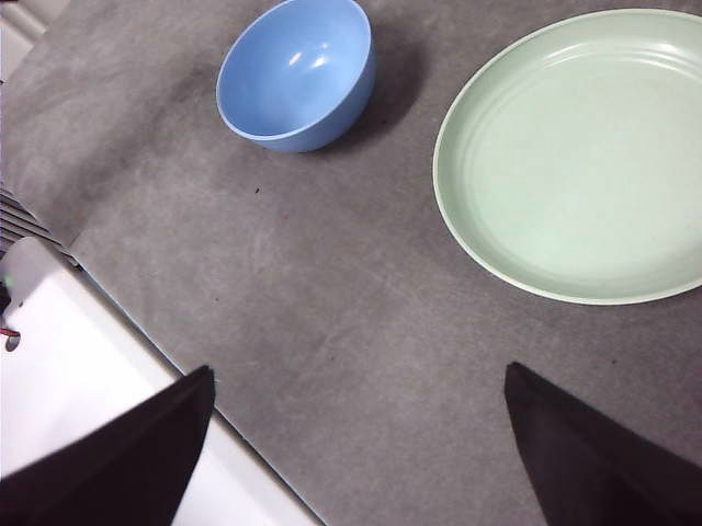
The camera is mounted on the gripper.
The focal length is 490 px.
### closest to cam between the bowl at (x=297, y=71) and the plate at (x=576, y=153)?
the plate

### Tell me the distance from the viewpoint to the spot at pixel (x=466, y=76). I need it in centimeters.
38.6 centimeters

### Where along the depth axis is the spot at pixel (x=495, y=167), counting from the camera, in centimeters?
34.9 centimeters

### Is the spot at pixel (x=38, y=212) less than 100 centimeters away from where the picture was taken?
yes

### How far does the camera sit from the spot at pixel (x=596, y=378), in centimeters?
27.9 centimeters

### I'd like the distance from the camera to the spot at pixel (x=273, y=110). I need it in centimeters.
43.7 centimeters

